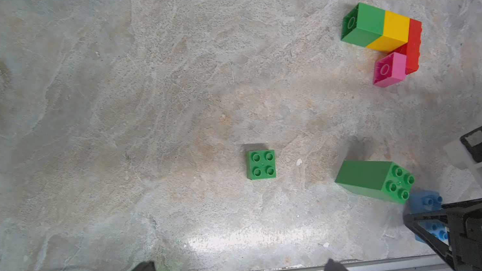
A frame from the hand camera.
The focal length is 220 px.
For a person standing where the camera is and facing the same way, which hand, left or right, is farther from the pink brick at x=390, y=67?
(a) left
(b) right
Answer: a
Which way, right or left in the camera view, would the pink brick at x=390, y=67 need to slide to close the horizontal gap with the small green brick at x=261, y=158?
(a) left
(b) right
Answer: a
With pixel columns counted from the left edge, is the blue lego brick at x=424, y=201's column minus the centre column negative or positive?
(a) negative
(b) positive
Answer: b
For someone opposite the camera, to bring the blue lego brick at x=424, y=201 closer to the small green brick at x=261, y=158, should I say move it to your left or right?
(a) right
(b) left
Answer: a
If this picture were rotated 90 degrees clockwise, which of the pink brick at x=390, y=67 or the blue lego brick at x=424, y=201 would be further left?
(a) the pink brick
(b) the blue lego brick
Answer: b
